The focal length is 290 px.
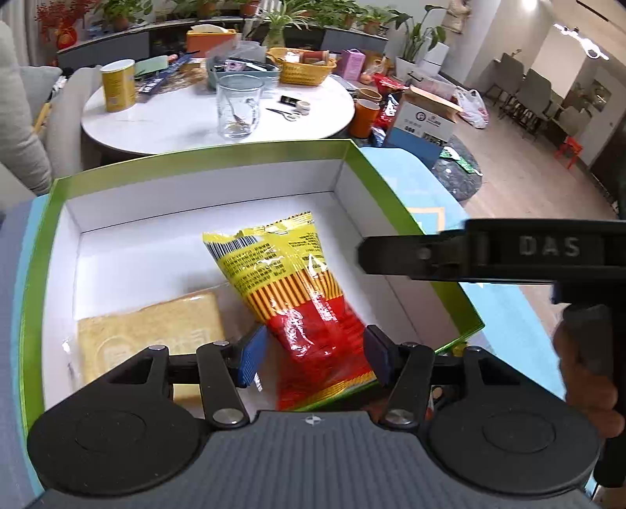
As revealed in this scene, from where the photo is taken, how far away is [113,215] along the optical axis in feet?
0.72

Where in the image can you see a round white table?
(188, 114)

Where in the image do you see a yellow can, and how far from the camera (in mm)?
(117,90), 477 mm

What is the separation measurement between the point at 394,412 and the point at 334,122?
2.217ft

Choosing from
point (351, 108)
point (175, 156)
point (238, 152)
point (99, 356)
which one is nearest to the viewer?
point (99, 356)

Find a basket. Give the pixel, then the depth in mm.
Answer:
(301, 71), 689 mm

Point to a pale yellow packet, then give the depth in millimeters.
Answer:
(149, 333), 160 millimeters

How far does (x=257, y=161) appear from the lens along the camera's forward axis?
245mm

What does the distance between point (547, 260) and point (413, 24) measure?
10.404 ft

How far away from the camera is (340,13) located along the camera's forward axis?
5.678 feet

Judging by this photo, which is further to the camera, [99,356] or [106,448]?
[99,356]

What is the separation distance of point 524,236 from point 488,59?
179.06 inches

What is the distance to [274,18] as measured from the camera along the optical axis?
0.74 meters

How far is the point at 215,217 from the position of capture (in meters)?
0.26

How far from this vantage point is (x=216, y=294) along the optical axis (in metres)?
0.20

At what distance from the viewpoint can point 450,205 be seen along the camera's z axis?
355 mm

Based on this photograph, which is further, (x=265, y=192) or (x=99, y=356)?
(x=265, y=192)

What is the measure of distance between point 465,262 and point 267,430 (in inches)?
3.33

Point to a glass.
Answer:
(239,106)

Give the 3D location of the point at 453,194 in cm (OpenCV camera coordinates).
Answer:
(38.8, -18.8, 73.0)

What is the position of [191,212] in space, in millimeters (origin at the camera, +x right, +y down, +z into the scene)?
(-114, -47, 257)

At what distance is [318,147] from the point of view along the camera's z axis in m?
0.26
